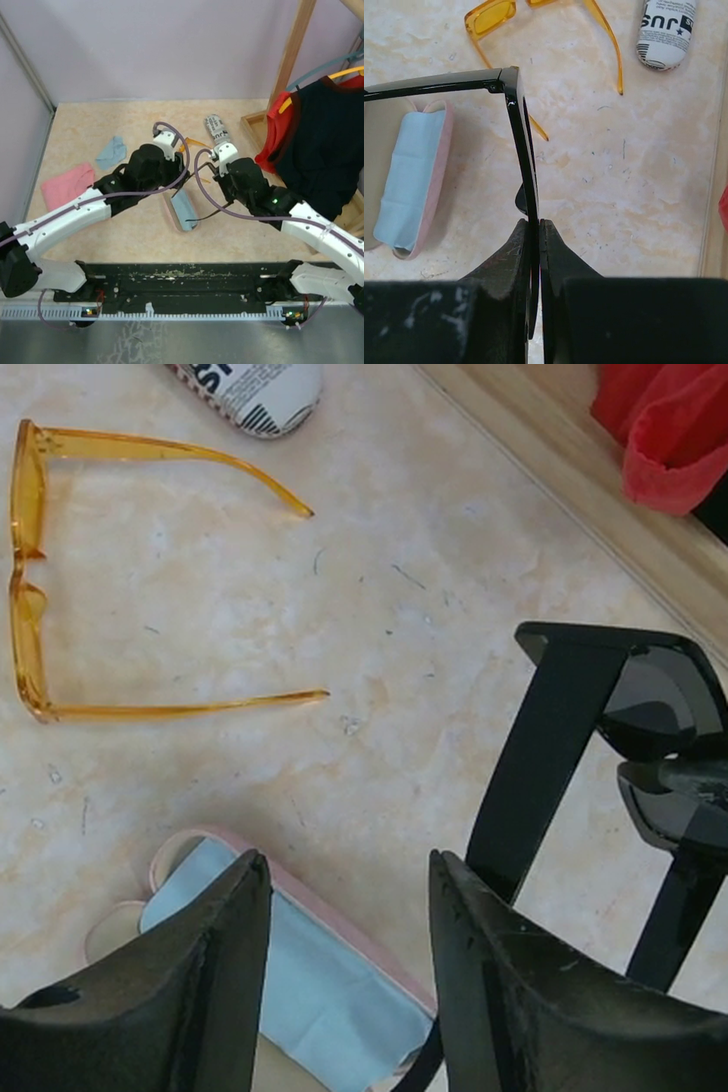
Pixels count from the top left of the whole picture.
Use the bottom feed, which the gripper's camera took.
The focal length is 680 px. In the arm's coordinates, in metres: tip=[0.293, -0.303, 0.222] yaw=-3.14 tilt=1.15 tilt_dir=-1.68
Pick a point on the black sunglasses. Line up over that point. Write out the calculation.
Black sunglasses: pixel (659, 703)
Spot straight below the gripper: (262, 923)
Gap right in the image ≈ 0.077 m
Gap up in the image ≈ 0.042 m
Image right, in the arm's axes = (cos(yaw), sin(yaw)) = (cos(-3.14), sin(-3.14)) = (-1.000, -0.002)
Image up, in the arm's axes = (-sin(yaw), cos(yaw)) = (0.002, -1.000)
Move = gap right × image right + gap up × image up = 0.077 × (-1.000, -0.002) + 0.042 × (0.002, -1.000) = (-0.077, -0.042) m
Target = tip + move = (0.293, -0.303) + (-0.077, -0.042) = (0.216, -0.345) m
Length of the move = √((-0.077)² + (-0.042)²) = 0.088 m
Lined up before moving (within 0.02 m)? 0.088 ≥ 0.02, so no
